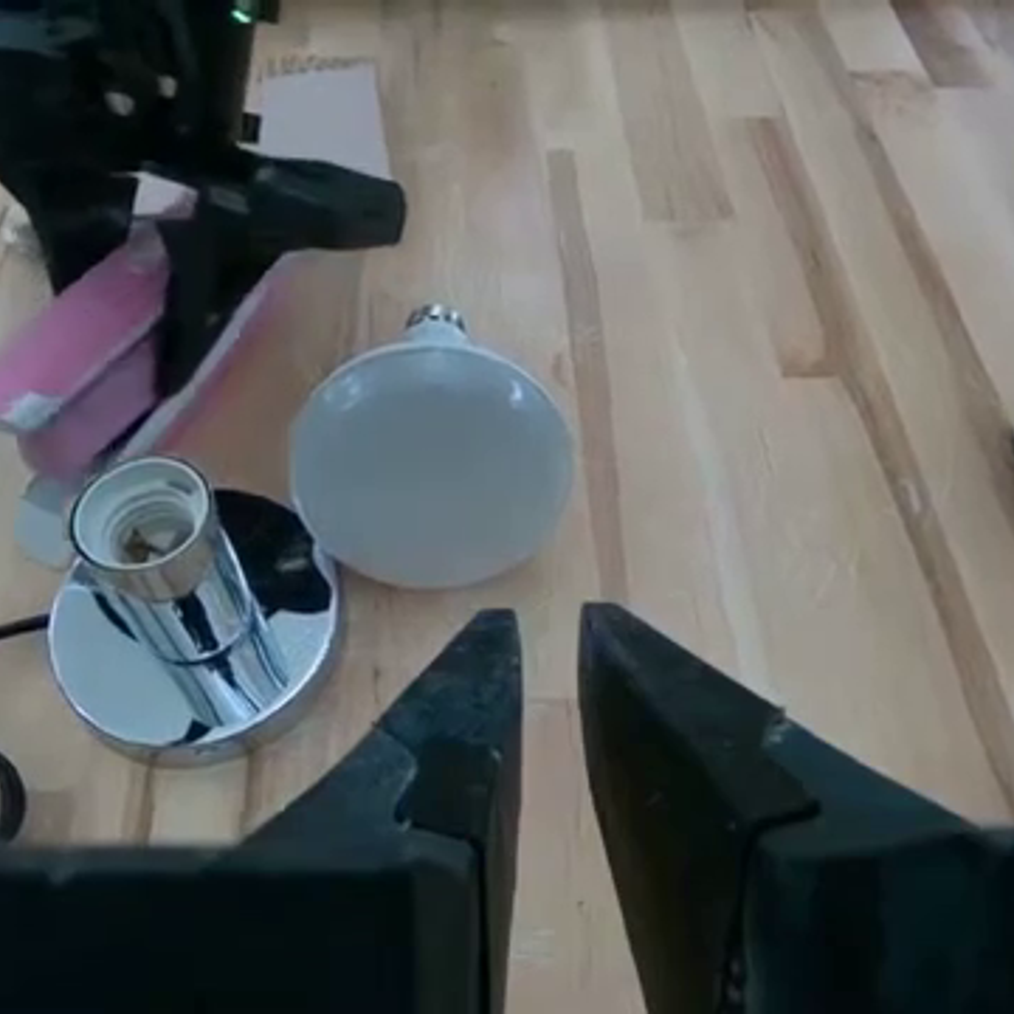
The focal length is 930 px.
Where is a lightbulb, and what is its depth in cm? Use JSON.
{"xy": [429, 468], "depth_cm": 30.0}
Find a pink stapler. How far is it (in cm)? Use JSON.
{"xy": [94, 345], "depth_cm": 31.2}
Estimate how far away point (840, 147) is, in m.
0.46
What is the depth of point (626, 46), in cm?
52.5
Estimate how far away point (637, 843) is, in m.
0.09
